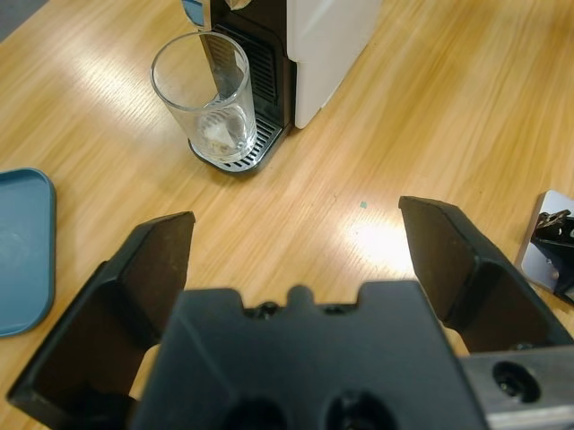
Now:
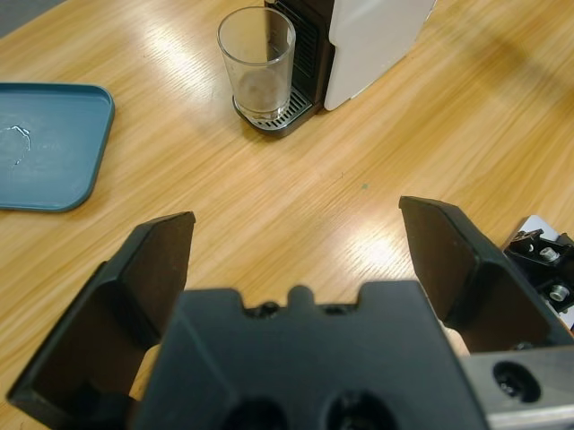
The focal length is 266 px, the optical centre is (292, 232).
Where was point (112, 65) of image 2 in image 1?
[39, 136]
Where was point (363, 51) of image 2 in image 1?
[327, 55]
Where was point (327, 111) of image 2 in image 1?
[300, 129]
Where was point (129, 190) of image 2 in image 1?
hidden
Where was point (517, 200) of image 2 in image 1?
[527, 176]
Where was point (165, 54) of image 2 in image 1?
[97, 106]
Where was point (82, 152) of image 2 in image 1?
[32, 251]
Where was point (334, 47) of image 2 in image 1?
[295, 63]
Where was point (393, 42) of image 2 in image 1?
[355, 34]
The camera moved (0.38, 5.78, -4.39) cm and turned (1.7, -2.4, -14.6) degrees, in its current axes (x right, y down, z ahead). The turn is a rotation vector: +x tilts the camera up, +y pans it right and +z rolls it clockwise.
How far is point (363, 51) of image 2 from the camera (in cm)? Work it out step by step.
In image 1: (327, 55)
Lens distortion: small
Corrected for the turn = (327, 55) rotated by (-1.7, 2.4, 14.6) degrees = (380, 80)
Shift in y = 80 - 51 = 29 px
Pixels from centre = 80 - 232 = -152 px
Depth = (focal length × move down - pixels from centre × move ahead) / shift = (266 × 5.78 - (-152) × (-4.39)) / 29 = (1537.48 - 667.28) / 29 = 870.2 / 29 = 30.0 cm
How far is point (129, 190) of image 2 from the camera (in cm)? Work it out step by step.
In image 1: hidden, so can't triangulate
Depth by eye ≈ 31.1 cm
